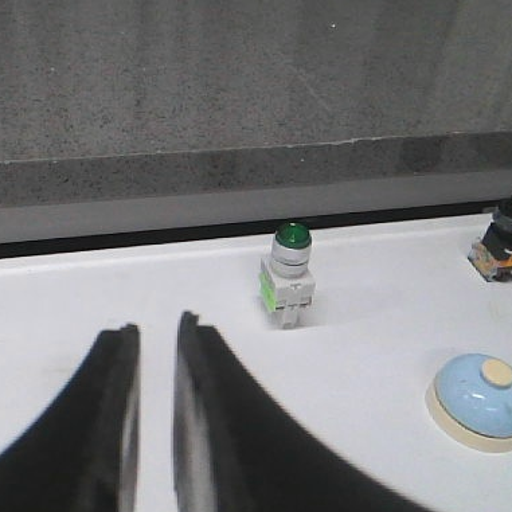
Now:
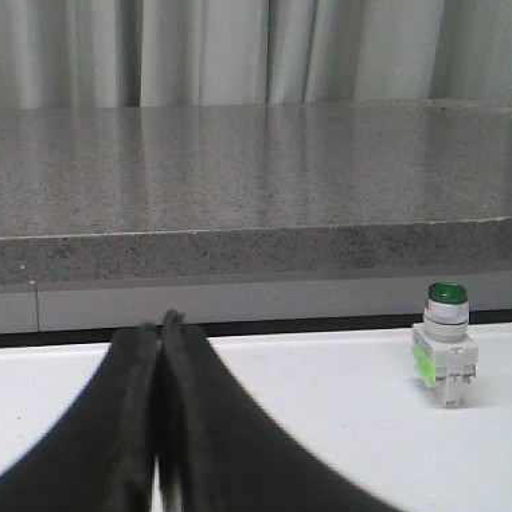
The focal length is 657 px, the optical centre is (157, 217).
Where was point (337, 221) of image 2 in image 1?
[201, 143]
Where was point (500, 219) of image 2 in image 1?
[353, 141]
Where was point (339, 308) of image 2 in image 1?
[199, 221]
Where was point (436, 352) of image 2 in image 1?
[277, 288]
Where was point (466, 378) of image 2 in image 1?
[303, 305]
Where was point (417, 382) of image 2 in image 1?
[259, 300]
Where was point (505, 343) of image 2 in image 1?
[344, 251]
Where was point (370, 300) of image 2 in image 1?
[228, 213]
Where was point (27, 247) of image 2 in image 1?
out of view
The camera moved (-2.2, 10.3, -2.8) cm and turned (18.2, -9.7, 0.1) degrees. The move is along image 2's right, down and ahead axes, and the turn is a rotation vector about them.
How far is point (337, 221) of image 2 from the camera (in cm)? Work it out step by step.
In image 1: (201, 143)
Lens distortion: small
Without the rotation = (201, 143) rotated by (-18.2, 9.7, -0.1) degrees = (318, 355)
Parallax in y = 355 - 221 = 134 px
Pixels from centre = 355 - 217 = 138 px
Depth = (focal length * move down - pixels from centre * move ahead) / parallax = (657 * 10.3 - 138 * (-2.8)) / 134 = (6767.1 - (-386.4)) / 134 = 7153.5 / 134 = 53.4 cm
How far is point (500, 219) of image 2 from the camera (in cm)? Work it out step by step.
In image 1: (353, 141)
Lens distortion: small
Without the rotation = (353, 141) rotated by (-18.2, 9.7, -0.1) degrees = (487, 354)
Parallax in y = 354 - 219 = 135 px
Pixels from centre = 354 - 217 = 137 px
Depth = (focal length * move down - pixels from centre * move ahead) / parallax = (657 * 10.3 - 137 * (-2.8)) / 135 = (6767.1 - (-383.6)) / 135 = 7150.7 / 135 = 53.0 cm
